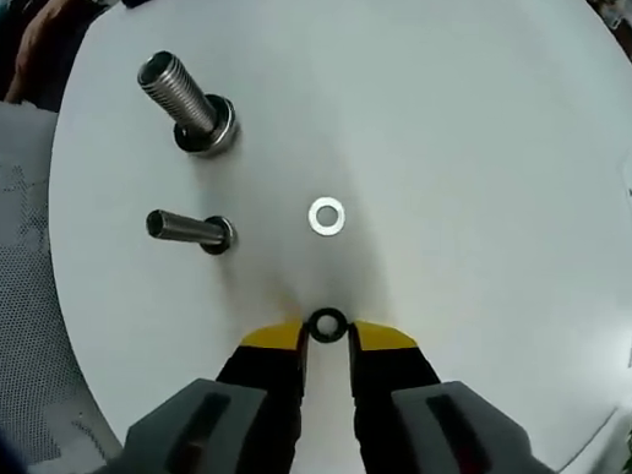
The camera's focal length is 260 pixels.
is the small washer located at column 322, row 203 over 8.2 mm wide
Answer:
Yep
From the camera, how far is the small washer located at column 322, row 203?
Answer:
Approximately 13.3 cm
